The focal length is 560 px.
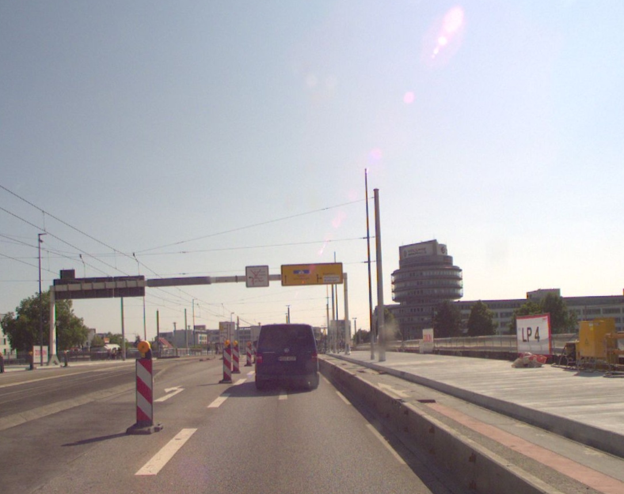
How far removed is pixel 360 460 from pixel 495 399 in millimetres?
6161

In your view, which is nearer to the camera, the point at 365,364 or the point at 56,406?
the point at 56,406

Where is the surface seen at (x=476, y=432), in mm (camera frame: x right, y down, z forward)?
(2515, 2810, 8508)

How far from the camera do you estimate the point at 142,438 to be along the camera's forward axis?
8.13m

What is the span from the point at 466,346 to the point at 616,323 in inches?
617

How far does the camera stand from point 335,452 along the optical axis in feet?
23.1

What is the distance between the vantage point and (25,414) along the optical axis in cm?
982

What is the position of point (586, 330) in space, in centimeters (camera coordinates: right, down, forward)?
(806, 245, 1695)

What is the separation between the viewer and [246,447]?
289 inches

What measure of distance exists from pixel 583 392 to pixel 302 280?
1645 inches

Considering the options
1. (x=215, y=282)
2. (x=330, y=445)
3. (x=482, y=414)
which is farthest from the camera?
(x=215, y=282)

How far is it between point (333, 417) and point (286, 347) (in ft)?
17.0

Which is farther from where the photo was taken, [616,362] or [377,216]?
[377,216]

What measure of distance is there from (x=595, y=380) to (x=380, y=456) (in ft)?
30.3

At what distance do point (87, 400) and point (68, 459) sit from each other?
6.63 metres

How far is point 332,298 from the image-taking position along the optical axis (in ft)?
243

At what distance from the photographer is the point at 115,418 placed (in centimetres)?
1015

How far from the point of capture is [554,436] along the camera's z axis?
8606mm

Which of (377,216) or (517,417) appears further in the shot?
(377,216)

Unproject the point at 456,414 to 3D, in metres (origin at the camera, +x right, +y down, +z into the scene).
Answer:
(2.87, 3.29, 11.04)

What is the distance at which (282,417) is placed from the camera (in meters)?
10.1

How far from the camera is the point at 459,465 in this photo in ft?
17.2

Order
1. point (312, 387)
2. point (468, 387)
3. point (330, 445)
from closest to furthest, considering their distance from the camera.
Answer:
point (330, 445) → point (468, 387) → point (312, 387)
